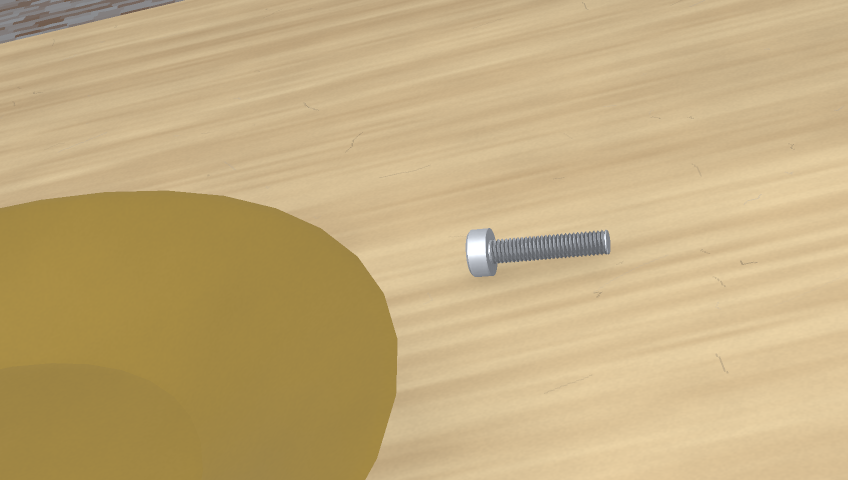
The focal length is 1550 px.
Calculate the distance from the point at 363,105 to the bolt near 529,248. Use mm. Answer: 103 mm
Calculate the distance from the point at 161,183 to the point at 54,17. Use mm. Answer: 2164 mm
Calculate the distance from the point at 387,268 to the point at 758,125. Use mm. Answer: 88 mm
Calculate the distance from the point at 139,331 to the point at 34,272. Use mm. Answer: 34 mm
